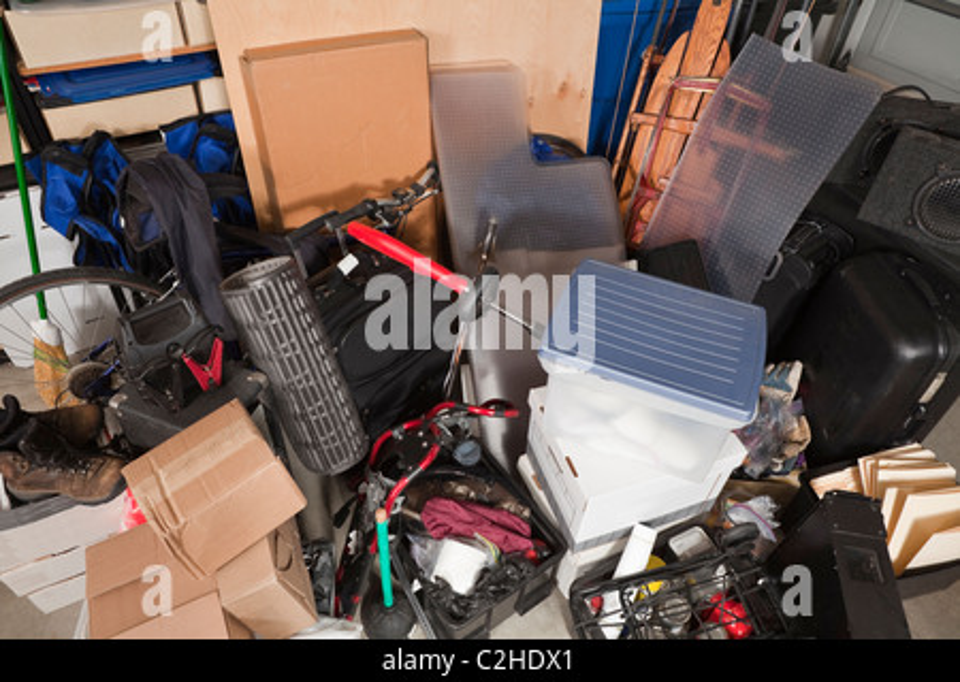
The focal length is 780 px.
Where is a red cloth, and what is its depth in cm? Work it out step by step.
Pixel: (476, 523)
Opposite edges: (423, 510), (532, 540)
Apparent size = sqrt((532 - 423)^2 + (540 - 510)^2) = 113 px
Physical size: about 24.1 cm
Depth = focal length * physical size / apparent size = 780 * 24.1 / 113 = 166.4 cm
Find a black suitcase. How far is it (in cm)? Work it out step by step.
Pixel: (368, 363)
Opposite edges: (353, 250), (410, 416)
Apparent size = sqrt((410 - 353)^2 + (416 - 250)^2) = 176 px
Physical size: about 42.6 cm
Depth = focal length * physical size / apparent size = 780 * 42.6 / 176 = 188.8 cm
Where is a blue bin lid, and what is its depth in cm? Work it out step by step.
Pixel: (660, 339)
Opposite edges: (555, 307), (762, 371)
Apparent size = sqrt((762 - 555)^2 + (371 - 307)^2) = 217 px
Physical size: about 40.1 cm
Depth = focal length * physical size / apparent size = 780 * 40.1 / 217 = 144.1 cm
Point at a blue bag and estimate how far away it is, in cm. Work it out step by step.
Pixel: (84, 197)
Opposite edges: (65, 141), (103, 265)
Apparent size = sqrt((103 - 65)^2 + (265 - 141)^2) = 130 px
Physical size: about 32.6 cm
Depth = focal length * physical size / apparent size = 780 * 32.6 / 130 = 195.6 cm
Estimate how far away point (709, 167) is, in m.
2.13
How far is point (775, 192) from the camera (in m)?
2.00
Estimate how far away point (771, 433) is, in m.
1.93
